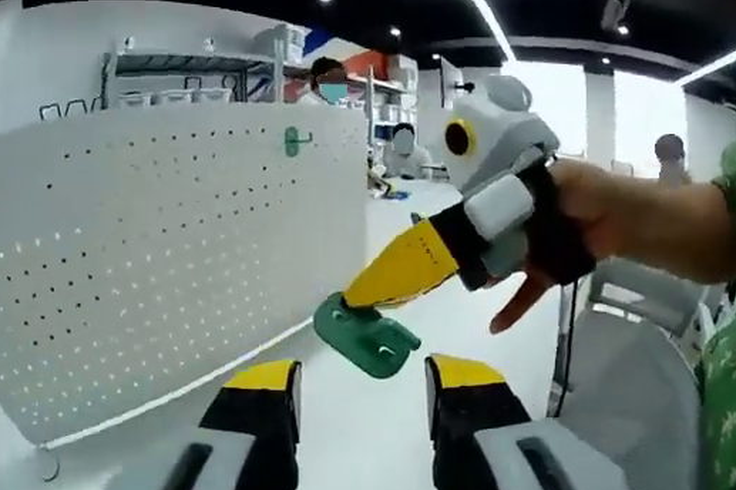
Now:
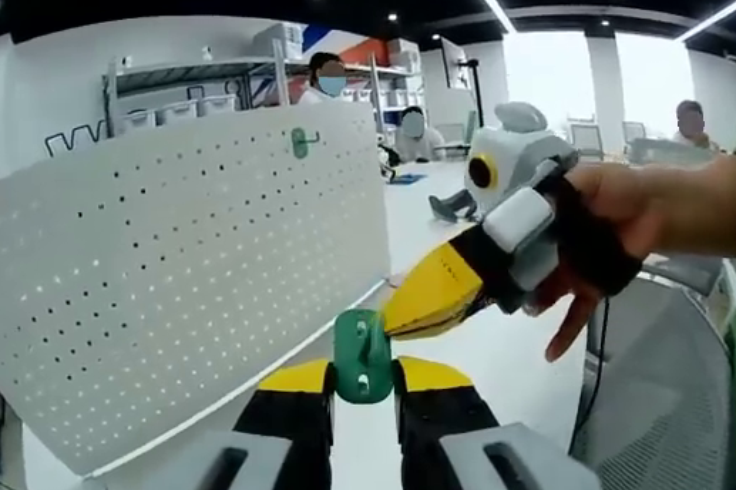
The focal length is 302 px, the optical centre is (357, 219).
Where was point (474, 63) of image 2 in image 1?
[470, 86]
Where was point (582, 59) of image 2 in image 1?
[579, 93]
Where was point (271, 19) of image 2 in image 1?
[275, 19]
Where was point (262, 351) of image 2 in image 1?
[230, 343]
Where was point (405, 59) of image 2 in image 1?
[402, 75]
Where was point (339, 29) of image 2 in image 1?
[341, 37]
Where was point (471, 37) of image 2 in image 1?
[471, 61]
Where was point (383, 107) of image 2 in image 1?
[375, 120]
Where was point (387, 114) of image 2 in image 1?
[379, 128]
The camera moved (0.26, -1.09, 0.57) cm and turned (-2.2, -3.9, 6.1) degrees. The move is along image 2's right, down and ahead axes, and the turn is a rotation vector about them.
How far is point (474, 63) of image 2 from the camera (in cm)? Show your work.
Same point in image 1: (470, 86)
Lens distortion: too large to triangulate
Depth by eye ≈ 183.7 cm
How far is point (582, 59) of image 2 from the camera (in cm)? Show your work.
Same point in image 1: (579, 93)
Lens distortion: too large to triangulate
Depth by eye ≈ 346.0 cm
